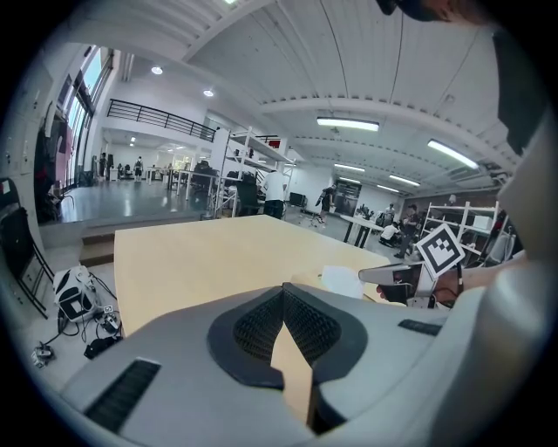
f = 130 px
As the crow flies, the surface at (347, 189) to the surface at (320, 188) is 1.14 m.
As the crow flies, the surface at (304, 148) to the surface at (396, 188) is 4.29 m.
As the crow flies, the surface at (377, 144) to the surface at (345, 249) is 3.72 m.
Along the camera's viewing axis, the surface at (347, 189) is 4.91 m out.
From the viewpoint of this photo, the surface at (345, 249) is 0.72 m away.
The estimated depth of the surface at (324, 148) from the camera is 4.11 m.
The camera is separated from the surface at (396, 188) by 4.48 m.
